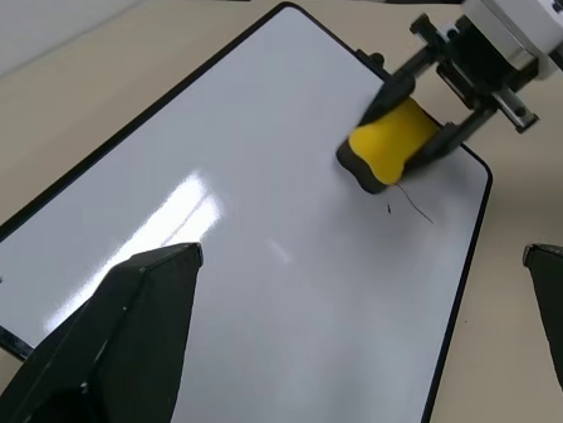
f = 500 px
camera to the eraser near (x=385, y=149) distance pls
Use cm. 29.2 cm from the camera.
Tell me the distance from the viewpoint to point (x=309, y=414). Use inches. Estimated at 8.4 in.
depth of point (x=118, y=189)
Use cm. Point (x=118, y=189) sits about 21.2 cm away.
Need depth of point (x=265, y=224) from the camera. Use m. 0.243 m.
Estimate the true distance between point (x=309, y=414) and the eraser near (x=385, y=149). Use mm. Straight line: 158 mm.
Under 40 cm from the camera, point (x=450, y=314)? Yes.
